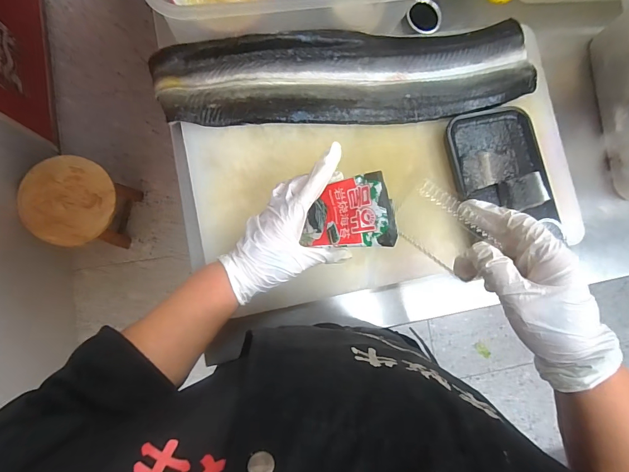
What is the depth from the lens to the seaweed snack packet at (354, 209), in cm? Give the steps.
Edges: (301, 235), (398, 235)
Physical size parallel to the image plane ≈ 9.9 cm
Size in pixels = 398 - 301 = 97 px
Focal length ≈ 360 px
Depth = focal length · physical size / size in pixels = 360 · 9.9 / 97 = 36.7 cm
